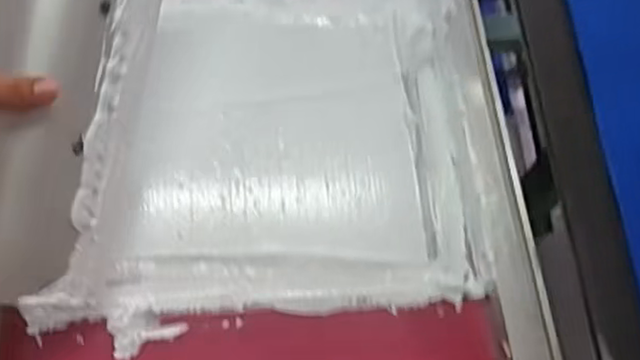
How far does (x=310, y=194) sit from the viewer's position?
0.57m

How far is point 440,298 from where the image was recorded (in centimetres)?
56.2

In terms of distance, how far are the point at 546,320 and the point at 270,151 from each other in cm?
25.9

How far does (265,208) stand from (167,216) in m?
0.09

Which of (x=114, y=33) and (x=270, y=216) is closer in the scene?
(x=114, y=33)

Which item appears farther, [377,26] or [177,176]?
[377,26]

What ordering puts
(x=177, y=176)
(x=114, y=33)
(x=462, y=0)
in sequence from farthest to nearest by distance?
1. (x=462, y=0)
2. (x=177, y=176)
3. (x=114, y=33)

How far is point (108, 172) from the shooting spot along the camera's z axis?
449 mm

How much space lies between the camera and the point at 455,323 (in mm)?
559

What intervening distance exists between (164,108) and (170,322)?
0.19 metres

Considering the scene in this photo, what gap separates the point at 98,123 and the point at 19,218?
8.8 cm

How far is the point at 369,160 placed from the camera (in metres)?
0.59

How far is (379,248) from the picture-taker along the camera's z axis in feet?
1.85

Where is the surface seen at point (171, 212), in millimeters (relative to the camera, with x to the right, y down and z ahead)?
(-130, 28, 535)

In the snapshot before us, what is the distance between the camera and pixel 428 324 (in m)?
0.56

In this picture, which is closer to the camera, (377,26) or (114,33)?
(114,33)

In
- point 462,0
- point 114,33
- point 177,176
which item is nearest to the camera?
point 114,33

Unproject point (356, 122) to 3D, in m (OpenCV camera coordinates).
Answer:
(0.029, -0.053, 0.601)

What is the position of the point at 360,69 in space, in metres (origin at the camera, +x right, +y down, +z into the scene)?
(0.035, -0.105, 0.623)

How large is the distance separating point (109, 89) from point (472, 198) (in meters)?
0.33

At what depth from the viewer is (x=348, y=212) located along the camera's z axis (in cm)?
57.0

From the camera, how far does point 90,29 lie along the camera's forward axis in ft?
1.38

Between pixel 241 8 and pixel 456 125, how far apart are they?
8.96 inches
